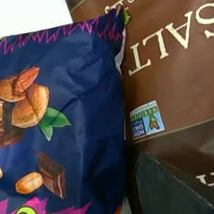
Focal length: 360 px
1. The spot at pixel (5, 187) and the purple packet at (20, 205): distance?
about 1.4 cm
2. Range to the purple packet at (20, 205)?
about 20.6 cm
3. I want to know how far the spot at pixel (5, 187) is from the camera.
about 20.7 cm
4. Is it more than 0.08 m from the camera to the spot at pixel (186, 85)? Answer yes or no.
yes
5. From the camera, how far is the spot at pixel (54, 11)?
about 26.2 cm
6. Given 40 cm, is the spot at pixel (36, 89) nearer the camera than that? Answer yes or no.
yes
